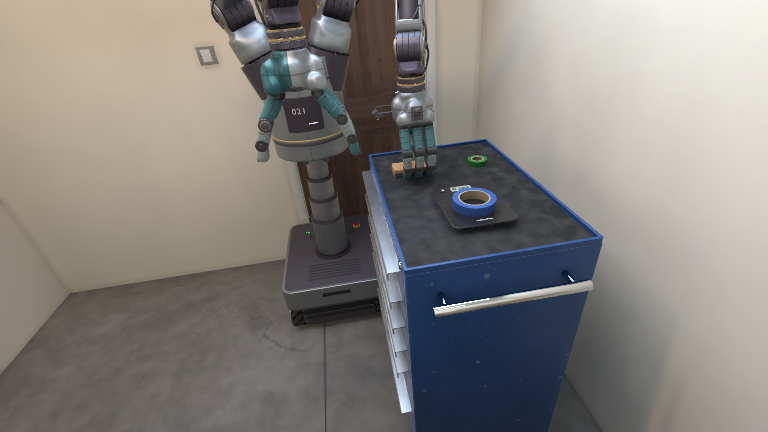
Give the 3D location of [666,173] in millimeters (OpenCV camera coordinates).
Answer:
(727, -109, 922)

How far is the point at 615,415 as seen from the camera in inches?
50.08

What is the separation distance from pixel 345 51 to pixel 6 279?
2.18 m

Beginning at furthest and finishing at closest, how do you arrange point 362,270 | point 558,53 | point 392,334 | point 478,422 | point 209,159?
point 209,159 → point 362,270 → point 558,53 → point 478,422 → point 392,334

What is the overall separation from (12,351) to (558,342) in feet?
8.67

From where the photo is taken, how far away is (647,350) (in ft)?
3.53

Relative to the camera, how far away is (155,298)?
2.22 metres

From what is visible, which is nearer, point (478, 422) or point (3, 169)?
point (478, 422)

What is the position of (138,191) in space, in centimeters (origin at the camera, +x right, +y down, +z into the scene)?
(-140.8, -14.1, 205.7)

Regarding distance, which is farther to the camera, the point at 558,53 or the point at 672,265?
the point at 558,53

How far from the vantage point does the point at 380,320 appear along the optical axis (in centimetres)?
191.5

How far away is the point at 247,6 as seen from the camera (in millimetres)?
1328

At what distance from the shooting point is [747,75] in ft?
2.33

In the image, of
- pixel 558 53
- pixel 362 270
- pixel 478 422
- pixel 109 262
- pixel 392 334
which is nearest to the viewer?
pixel 392 334

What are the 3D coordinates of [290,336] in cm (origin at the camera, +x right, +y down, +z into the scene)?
(-48.9, 63.0, 187.4)

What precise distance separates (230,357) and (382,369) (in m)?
0.77

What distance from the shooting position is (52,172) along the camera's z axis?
1934mm

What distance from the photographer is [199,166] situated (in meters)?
2.04

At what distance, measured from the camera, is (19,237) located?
2.04m

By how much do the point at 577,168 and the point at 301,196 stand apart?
1522 mm

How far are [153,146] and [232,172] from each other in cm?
41.4

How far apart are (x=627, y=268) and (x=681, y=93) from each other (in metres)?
0.52

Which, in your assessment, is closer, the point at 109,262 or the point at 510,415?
the point at 510,415
